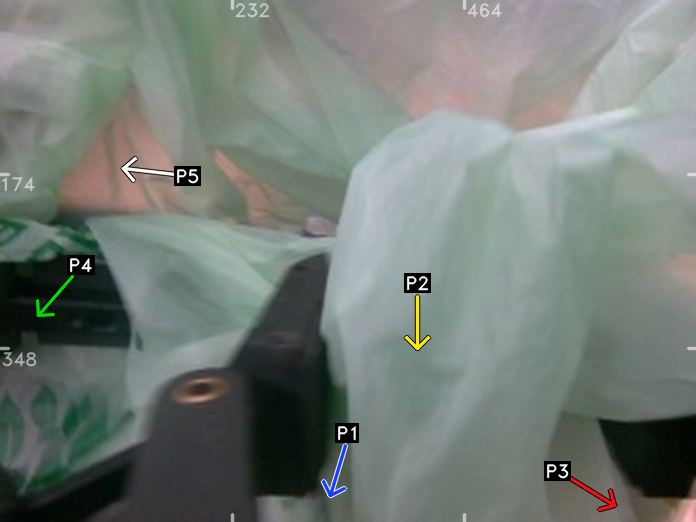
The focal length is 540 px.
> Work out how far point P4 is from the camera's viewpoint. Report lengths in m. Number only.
0.093
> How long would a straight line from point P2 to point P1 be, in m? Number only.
0.027
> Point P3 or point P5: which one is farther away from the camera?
point P5
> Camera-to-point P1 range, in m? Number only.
0.079
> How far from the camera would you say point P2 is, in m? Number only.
0.071
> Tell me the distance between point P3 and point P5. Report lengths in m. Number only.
0.126
